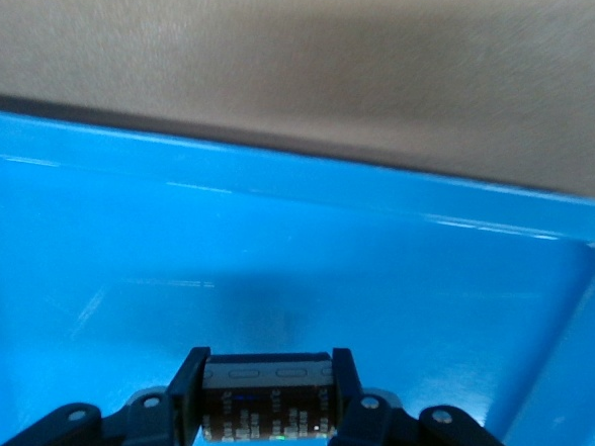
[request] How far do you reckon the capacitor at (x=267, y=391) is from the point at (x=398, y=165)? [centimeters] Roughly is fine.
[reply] Approximately 9 centimeters.
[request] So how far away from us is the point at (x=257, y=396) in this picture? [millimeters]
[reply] Close to 129 millimeters.
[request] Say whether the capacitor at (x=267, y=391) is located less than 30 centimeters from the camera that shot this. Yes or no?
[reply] Yes
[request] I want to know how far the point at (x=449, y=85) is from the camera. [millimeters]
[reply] Its depth is about 138 millimeters.
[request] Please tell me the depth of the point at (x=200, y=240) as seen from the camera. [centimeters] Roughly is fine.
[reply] The point at (x=200, y=240) sits about 16 centimeters away.
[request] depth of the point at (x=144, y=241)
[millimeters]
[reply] Somewhere near 161 millimeters.
